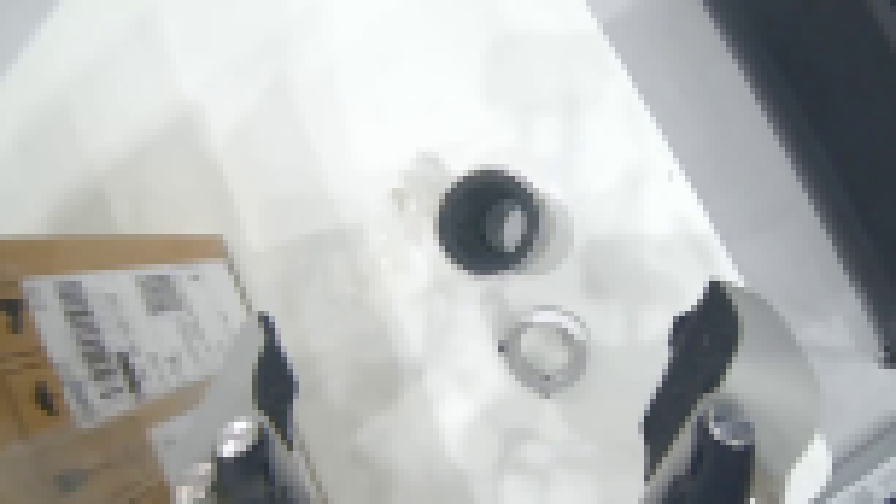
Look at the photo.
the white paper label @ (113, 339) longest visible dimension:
4.8 inches.
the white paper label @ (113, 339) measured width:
2.9 inches.
